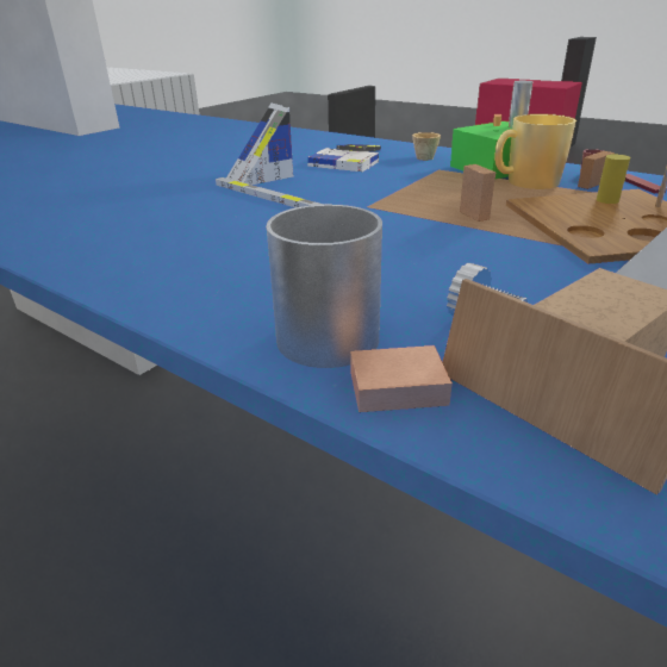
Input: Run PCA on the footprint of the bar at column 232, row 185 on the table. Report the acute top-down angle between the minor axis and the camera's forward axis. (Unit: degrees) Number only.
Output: 42
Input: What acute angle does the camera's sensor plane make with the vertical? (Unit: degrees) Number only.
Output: 31
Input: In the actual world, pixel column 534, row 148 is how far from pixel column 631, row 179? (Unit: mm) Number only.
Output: 169
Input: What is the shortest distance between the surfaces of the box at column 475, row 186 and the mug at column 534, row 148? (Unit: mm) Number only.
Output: 118
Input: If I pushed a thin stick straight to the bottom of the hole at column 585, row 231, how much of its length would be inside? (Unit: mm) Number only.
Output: 6
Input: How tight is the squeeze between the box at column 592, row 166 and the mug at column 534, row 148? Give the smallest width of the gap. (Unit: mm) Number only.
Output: 22
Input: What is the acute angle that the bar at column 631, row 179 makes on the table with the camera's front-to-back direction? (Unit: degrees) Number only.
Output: 11
